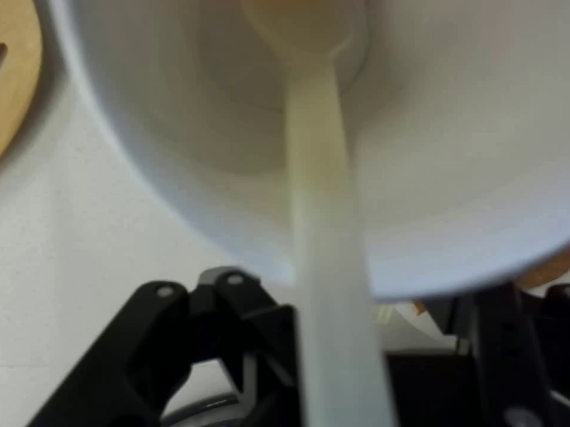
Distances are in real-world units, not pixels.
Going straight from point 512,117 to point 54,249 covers 6.3in.
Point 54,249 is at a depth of 6.5in.
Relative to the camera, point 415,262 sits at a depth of 2.8in.
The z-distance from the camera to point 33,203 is 6.2in.
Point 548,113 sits 3.1in from the camera.
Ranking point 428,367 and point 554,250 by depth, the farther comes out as point 428,367.
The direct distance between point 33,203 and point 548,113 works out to 6.4in.
